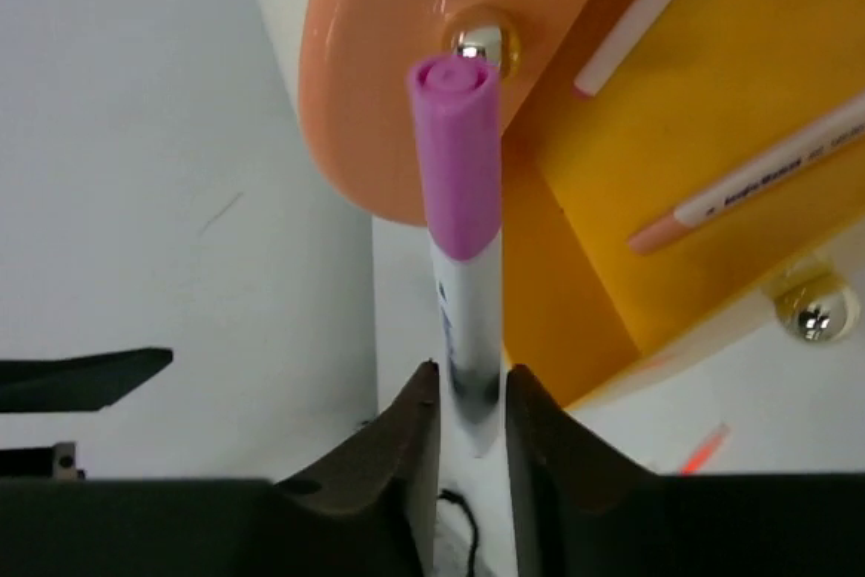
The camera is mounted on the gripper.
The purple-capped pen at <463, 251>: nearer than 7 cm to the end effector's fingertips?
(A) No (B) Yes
B
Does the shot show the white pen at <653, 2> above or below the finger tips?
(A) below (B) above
B
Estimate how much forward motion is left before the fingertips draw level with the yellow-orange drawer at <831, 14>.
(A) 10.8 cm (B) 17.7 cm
A
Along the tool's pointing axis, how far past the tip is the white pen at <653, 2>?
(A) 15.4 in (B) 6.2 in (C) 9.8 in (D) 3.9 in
B
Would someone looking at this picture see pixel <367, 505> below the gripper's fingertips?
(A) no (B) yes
B
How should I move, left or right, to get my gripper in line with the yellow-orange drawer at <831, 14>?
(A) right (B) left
A
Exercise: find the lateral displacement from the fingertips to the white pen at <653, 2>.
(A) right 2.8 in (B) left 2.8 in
A
